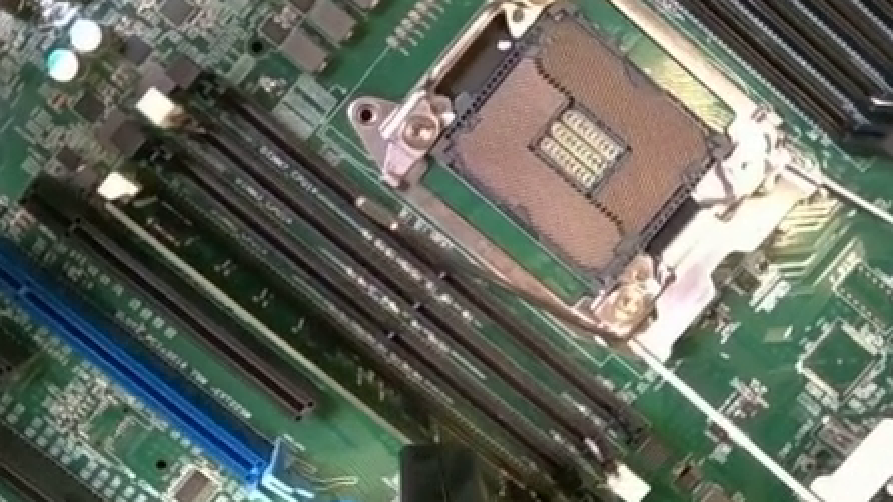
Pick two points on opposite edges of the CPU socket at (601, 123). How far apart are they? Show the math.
Physical size ≈ 7.9 cm
Edges: (481, 267), (679, 31)
Size in pixels = √((679 − 481)² + (267 − 31)²) = 308 px
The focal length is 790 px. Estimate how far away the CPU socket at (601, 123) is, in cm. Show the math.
Depth = focal length × physical size / size in pixels = 790 × 7.9 / 308 = 20.3 cm
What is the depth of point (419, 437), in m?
0.184
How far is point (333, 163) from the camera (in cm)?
20.3
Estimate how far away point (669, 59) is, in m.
0.201
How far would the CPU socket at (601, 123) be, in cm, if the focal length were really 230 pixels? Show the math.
Depth = focal length × physical size / size in pixels = 230 × 7.9 / 308 = 5.9 cm
